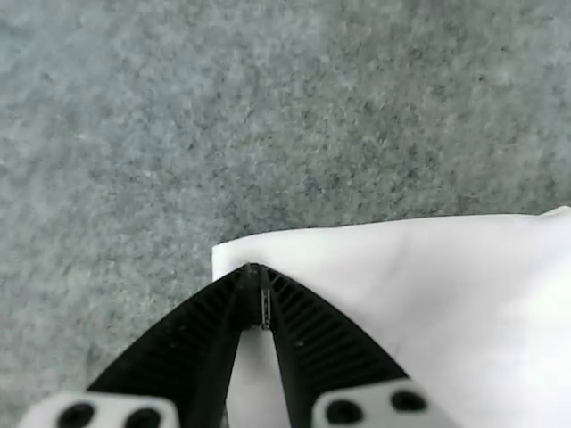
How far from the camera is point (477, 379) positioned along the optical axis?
0.439ft

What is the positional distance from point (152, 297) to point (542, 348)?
0.430ft

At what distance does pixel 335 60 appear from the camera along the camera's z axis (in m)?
0.12

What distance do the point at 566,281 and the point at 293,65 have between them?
4.50 inches

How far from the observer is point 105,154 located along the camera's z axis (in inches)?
4.63

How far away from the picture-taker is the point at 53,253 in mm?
119

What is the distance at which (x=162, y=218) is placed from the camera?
0.399 ft

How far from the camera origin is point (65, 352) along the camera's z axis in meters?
0.12

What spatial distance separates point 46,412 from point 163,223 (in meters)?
0.06

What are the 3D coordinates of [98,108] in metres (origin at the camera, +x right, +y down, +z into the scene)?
(-0.050, -0.029, 0.116)

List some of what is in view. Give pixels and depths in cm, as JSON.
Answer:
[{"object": "white shirt", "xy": [428, 295], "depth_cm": 13.1}]

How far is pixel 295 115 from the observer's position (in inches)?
4.84

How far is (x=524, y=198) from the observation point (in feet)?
0.45

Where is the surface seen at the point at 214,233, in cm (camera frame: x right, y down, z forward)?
(-1.9, 0.7, 12.4)

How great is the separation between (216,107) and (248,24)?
0.03 meters
